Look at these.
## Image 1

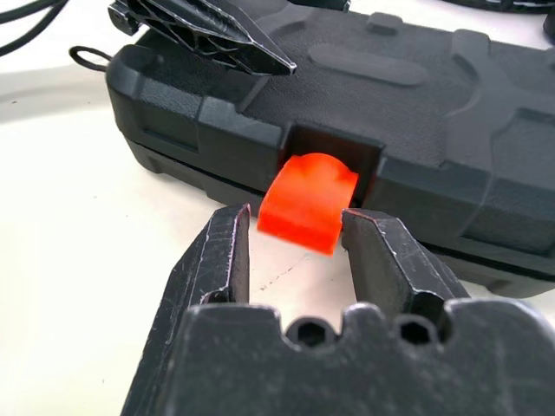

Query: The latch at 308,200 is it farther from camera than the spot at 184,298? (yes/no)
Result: Yes
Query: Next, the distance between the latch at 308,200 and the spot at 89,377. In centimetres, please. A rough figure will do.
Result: 11 centimeters
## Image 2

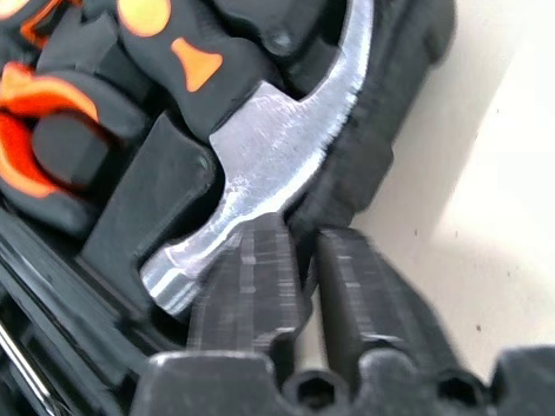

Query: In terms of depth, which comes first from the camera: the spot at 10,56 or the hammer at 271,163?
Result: The hammer at 271,163
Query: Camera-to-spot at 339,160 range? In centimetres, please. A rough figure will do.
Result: 10 centimeters
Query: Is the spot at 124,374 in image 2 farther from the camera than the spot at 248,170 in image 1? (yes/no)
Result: No
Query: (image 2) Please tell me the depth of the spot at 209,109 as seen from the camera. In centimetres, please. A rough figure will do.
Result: 12 centimeters
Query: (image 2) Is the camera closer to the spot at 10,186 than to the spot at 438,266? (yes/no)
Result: No
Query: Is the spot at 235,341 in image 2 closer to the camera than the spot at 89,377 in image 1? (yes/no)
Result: Yes
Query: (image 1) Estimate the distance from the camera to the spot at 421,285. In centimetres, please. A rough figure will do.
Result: 7 centimeters
